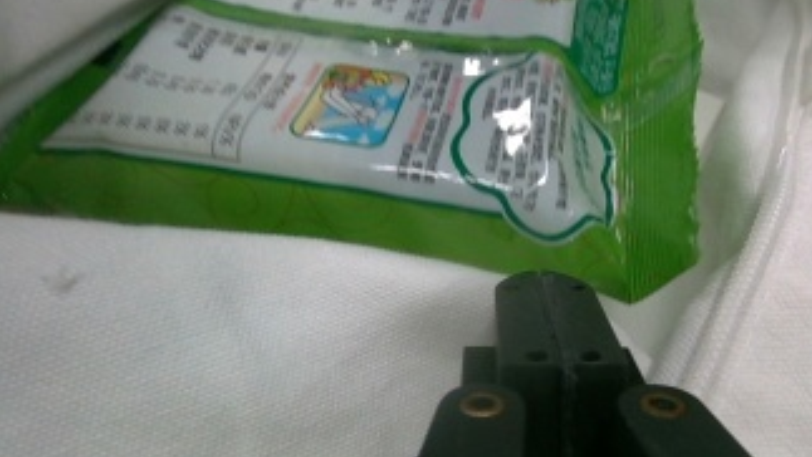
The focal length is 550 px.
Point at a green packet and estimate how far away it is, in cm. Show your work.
Pixel: (433, 144)
Endpoints: (13, 126), (691, 143)
Size in the image = √((691 - 13)² + (143 - 126)²) = 678 px
True size ≈ 14.9 cm
Distance from the camera = focal length · true size / size in the image = 550 · 14.9 / 678 = 12.1 cm
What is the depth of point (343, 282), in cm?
8.9
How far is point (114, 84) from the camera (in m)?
0.117
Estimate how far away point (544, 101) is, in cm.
12.3
